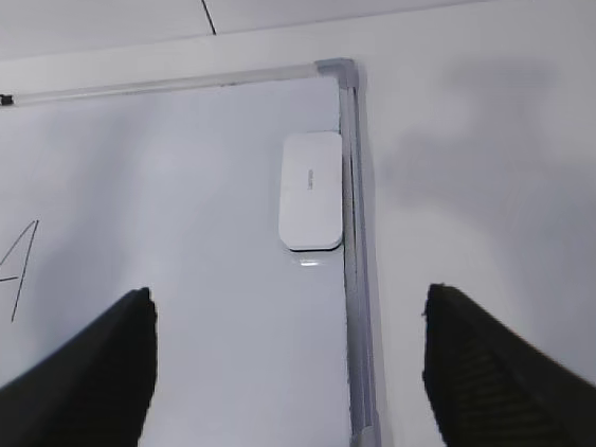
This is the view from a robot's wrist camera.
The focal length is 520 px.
Q: What gripper opening do I need for the white eraser? Reply in plain English.
A: Around 5.9 cm, I'd say.
